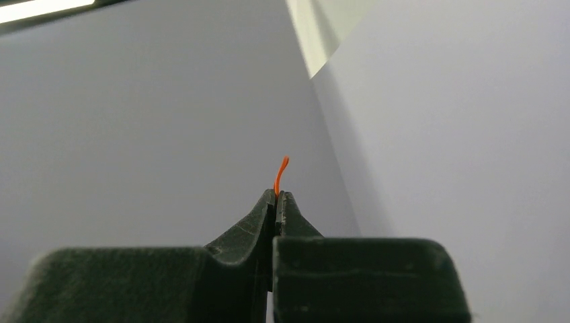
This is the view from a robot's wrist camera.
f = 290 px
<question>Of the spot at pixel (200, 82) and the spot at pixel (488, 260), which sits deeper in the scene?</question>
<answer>spot at pixel (200, 82)</answer>
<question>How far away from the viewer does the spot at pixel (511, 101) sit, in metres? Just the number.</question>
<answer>0.305</answer>
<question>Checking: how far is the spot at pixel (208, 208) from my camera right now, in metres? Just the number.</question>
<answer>0.790</answer>
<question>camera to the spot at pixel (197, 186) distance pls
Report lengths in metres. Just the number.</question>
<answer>0.786</answer>
